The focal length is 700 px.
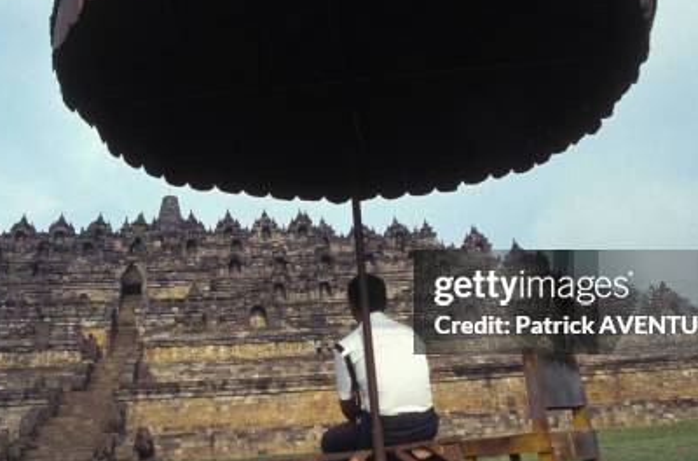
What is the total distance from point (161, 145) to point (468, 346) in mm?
22425

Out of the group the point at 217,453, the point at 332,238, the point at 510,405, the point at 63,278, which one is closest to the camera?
the point at 217,453

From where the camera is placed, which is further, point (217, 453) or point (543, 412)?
point (217, 453)

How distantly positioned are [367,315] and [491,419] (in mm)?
15269

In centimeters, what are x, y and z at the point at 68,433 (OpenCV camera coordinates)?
(-707, 511, 1779)

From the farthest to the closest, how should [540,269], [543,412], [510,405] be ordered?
1. [510,405]
2. [540,269]
3. [543,412]

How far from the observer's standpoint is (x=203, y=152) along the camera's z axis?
5095 millimetres

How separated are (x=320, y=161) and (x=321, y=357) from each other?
752 inches

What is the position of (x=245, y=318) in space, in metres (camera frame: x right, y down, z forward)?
(-4.58, 3.85, 31.05)

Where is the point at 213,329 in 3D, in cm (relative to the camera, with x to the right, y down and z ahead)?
(-525, 380, 2731)

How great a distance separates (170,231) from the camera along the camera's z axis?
48.2 meters

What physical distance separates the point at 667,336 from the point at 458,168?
26406 mm

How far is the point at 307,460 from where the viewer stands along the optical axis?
11.3ft

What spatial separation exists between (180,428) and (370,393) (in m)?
16.3

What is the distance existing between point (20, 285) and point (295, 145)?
38.3 m

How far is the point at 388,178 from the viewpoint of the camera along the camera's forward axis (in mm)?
5712

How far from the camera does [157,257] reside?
4259cm

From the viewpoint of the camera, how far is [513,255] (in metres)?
33.4

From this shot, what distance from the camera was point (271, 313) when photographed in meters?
31.7

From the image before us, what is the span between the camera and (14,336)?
1047 inches

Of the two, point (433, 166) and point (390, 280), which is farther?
point (390, 280)

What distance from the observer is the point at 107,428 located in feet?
58.0

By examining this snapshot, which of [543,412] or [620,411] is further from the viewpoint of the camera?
[620,411]
